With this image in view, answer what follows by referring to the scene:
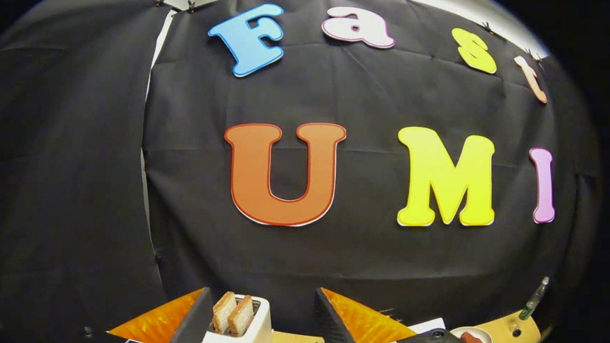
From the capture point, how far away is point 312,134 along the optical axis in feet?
1.801

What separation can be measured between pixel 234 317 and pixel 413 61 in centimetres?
82.9

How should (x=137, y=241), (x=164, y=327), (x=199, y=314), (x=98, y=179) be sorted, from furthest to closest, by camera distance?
(x=137, y=241), (x=98, y=179), (x=199, y=314), (x=164, y=327)

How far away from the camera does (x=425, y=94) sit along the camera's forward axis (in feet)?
1.721

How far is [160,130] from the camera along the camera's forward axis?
0.553 m

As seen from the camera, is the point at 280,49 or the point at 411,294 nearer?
the point at 411,294

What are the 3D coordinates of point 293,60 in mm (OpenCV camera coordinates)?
(-20, -359, 563)

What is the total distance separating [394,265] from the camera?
1.657 ft

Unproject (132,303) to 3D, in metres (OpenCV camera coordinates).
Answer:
(-0.511, 0.431, 0.407)

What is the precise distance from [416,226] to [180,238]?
2.147 feet

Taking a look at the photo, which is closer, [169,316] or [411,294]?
[169,316]

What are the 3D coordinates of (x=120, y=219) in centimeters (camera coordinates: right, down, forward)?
(-49.6, 12.8, 44.5)

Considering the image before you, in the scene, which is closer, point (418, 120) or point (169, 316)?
point (169, 316)

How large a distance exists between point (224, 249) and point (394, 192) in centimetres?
46.9

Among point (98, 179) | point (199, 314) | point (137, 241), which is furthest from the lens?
point (137, 241)

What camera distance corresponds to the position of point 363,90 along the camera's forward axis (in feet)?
1.785

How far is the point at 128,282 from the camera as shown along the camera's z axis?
42.0 centimetres

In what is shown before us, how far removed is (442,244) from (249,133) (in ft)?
2.004

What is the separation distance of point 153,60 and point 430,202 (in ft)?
3.252

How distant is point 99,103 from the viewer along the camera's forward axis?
39.6 cm

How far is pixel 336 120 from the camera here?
547 millimetres

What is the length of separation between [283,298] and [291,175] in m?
0.376

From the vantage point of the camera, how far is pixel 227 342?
0.258 meters
